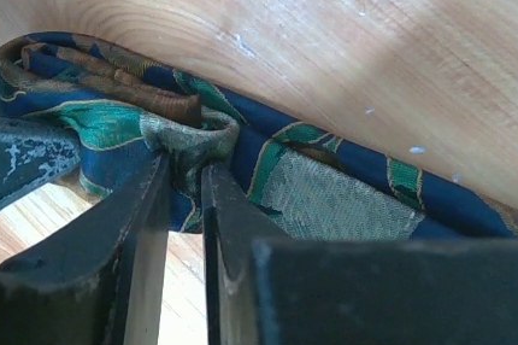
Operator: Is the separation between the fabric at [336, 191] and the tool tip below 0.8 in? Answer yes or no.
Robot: No.
